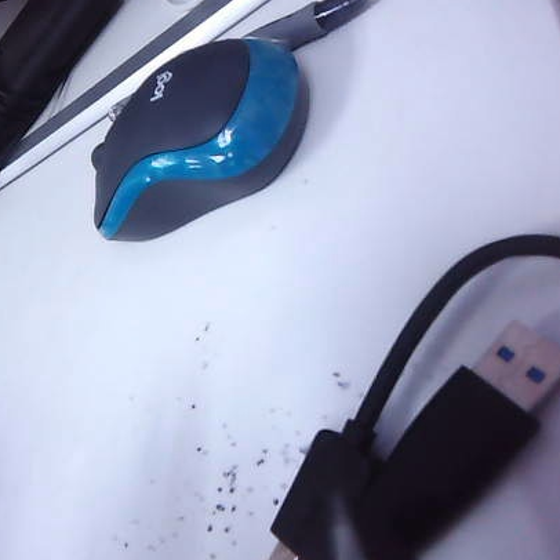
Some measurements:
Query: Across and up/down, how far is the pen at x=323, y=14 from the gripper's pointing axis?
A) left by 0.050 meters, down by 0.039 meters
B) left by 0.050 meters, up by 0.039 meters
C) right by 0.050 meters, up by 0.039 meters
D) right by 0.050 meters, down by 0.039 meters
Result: C
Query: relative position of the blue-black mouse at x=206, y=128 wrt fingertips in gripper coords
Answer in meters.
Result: Right by 0.011 meters, up by 0.015 meters, forward by 0.118 meters.
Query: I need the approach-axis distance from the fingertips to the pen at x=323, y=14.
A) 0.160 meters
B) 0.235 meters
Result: A
